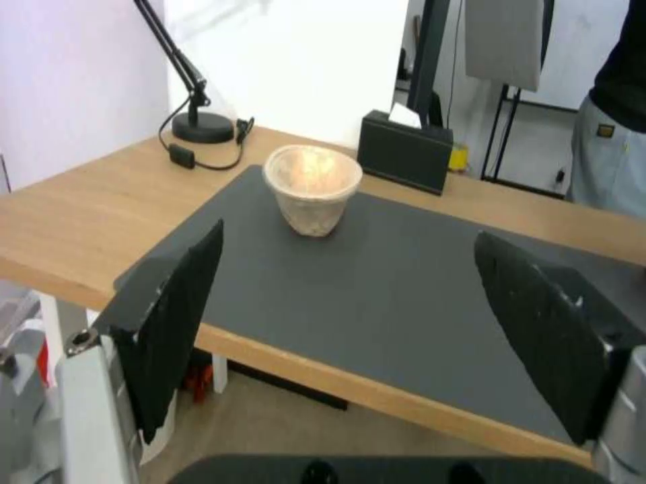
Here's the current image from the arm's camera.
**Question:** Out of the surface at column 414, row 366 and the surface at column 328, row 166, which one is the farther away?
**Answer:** the surface at column 328, row 166

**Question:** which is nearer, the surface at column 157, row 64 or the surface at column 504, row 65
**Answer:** the surface at column 157, row 64

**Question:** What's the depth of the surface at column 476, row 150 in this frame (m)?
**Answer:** 2.979 m

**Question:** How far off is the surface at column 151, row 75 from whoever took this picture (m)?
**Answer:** 1.021 m

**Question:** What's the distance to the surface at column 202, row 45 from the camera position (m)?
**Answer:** 0.945 m

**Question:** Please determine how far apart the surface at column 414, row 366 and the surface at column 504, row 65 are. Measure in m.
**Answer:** 1.894 m

